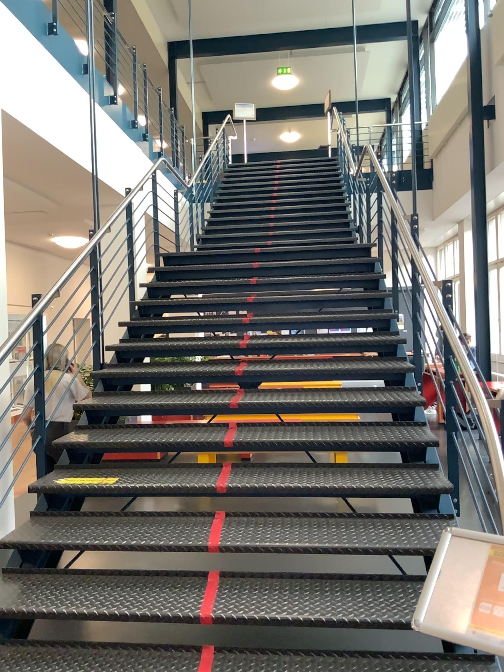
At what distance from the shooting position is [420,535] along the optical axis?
2.54 metres

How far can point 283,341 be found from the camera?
4.12m

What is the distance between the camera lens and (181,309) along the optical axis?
4.56 meters

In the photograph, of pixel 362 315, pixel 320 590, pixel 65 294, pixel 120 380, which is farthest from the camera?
pixel 362 315

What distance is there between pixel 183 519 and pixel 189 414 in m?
0.84

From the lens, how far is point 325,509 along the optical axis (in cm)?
279

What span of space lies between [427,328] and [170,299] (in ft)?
6.97

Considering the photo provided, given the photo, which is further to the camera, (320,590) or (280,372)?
(280,372)

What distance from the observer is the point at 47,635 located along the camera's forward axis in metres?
2.34

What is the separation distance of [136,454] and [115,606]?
104 cm

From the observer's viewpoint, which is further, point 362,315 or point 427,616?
point 362,315

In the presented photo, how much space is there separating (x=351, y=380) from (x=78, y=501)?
1.79 meters

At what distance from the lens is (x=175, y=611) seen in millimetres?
2230

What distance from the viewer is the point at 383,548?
2.48m

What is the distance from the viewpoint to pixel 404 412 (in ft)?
10.9

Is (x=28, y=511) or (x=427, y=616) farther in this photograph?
(x=28, y=511)

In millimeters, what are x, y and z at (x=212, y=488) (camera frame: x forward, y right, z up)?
(2963, -204, -848)

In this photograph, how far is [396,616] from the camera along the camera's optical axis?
6.95 ft

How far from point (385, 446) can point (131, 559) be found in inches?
58.5

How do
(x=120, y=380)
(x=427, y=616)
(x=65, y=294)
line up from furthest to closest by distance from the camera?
1. (x=120, y=380)
2. (x=65, y=294)
3. (x=427, y=616)

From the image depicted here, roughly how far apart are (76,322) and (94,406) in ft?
1.87

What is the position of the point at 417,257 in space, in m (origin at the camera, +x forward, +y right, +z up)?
(3.13, 0.94, 0.40)

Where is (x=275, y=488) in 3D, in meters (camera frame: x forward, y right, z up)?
(2.95, 0.13, -0.84)
